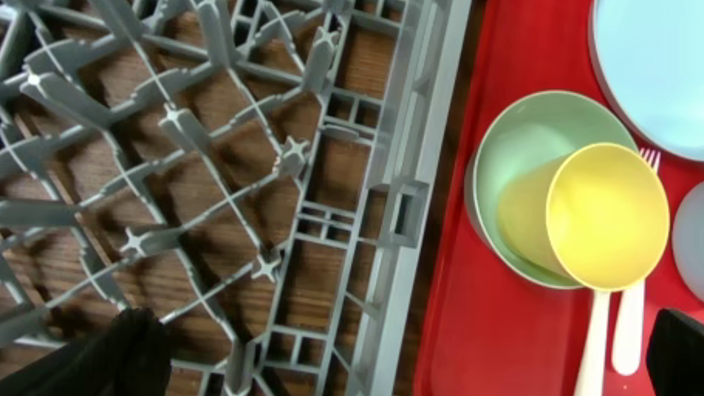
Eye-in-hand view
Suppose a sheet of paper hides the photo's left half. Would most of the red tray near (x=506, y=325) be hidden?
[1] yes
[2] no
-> 2
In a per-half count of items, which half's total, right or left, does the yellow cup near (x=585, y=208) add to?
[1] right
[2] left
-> 1
